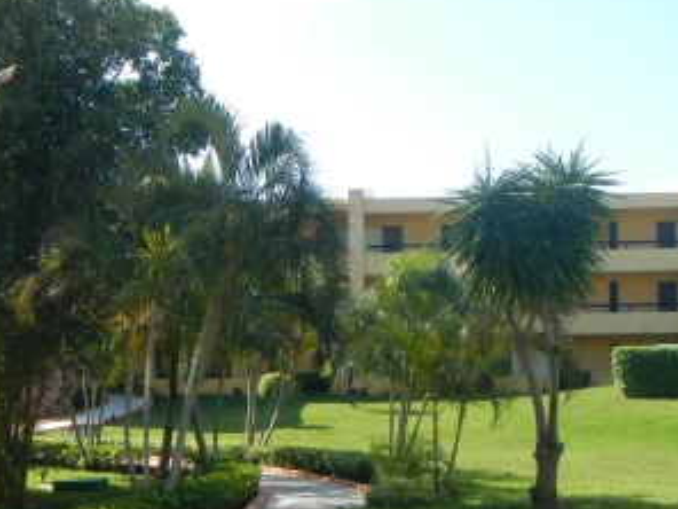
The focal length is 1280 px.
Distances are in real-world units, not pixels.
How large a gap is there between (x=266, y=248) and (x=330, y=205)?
1.34m

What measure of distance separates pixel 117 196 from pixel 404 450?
19.5ft

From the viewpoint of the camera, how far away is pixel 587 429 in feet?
112

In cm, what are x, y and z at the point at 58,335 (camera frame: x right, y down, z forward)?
(-413, 120, 1864)

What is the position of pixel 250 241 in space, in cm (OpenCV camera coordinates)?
(-110, -15, 1587)

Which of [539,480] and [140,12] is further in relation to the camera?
[140,12]

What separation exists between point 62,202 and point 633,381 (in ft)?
81.7

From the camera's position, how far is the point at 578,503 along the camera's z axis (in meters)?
14.6

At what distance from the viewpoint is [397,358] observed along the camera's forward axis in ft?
63.1

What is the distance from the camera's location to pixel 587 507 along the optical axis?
14401mm

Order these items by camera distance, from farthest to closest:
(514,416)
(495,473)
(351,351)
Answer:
(514,416) → (495,473) → (351,351)

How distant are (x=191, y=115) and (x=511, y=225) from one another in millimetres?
5108

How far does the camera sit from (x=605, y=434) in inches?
1321

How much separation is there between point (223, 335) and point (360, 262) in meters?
31.8

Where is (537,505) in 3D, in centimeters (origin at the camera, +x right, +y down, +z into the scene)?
(214, 271, 1381)

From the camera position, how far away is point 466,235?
13.1 metres

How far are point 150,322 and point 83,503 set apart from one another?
2.70 m

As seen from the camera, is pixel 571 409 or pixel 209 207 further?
pixel 571 409

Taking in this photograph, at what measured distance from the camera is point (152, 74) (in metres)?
20.5

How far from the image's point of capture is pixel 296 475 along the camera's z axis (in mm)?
26402

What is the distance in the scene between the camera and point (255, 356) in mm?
24684

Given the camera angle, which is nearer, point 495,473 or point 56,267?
point 56,267

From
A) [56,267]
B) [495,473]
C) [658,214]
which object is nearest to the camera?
[56,267]
